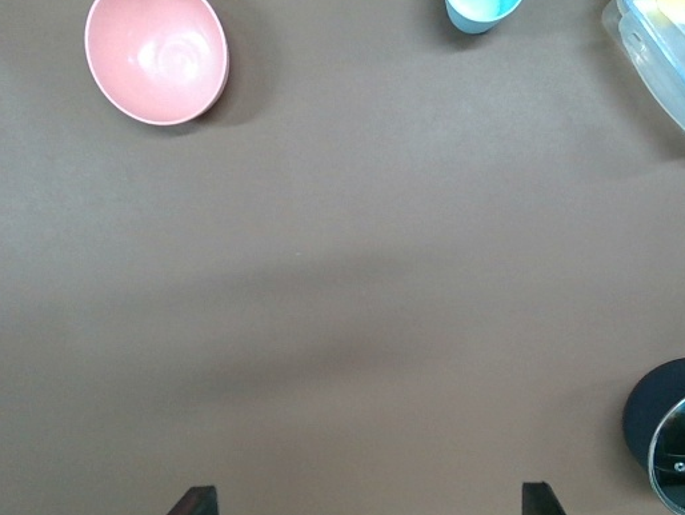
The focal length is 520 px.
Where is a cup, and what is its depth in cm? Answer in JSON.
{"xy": [483, 2], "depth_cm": 52.1}
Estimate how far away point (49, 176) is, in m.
0.569
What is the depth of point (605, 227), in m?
0.573
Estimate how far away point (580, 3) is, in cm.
52.1
